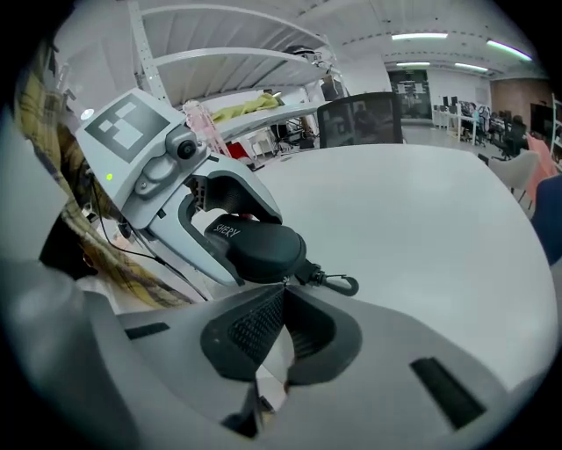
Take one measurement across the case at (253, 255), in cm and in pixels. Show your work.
Physical size ≈ 6.2 cm
Edge pixels: (248, 281), (260, 221)
Apparent size = √((260 - 248)² + (281 - 221)²) = 61 px
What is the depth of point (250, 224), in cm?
14.2
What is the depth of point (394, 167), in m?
0.25
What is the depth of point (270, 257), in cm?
11.1
